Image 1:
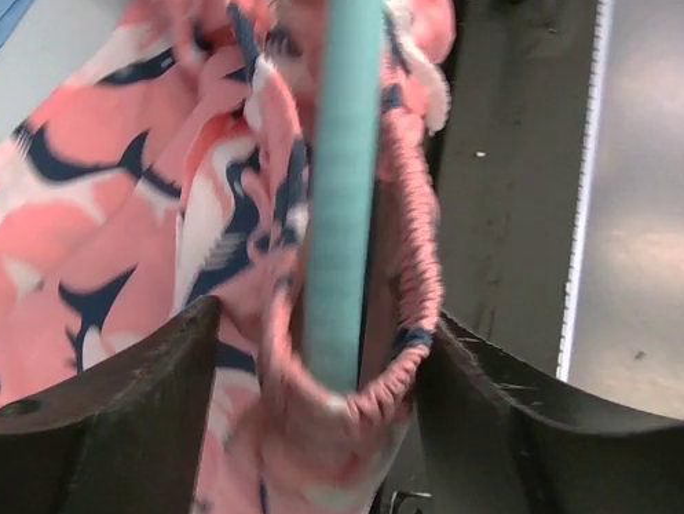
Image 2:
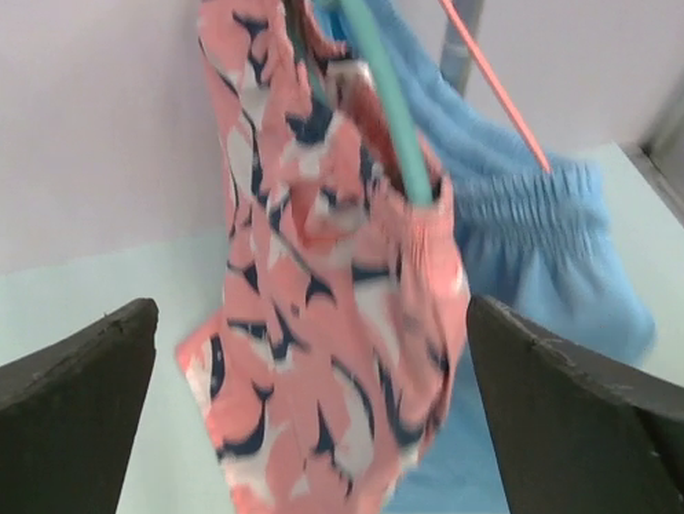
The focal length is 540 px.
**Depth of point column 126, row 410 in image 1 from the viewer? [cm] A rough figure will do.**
8 cm.

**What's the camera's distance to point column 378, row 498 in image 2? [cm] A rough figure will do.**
Roughly 39 cm.

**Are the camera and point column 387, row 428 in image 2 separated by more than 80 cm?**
no

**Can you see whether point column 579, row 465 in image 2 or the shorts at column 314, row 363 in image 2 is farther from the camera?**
The shorts at column 314, row 363 in image 2 is further.

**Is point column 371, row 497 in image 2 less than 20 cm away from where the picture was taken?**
no

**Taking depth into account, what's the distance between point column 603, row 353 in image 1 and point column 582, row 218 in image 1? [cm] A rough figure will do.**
Approximately 11 cm.

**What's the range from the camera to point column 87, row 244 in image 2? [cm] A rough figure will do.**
About 70 cm.

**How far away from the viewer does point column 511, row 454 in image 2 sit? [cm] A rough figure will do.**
Close to 12 cm.

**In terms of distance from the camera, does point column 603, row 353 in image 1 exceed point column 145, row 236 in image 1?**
yes

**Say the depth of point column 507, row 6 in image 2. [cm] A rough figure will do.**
It's roughly 59 cm from the lens.

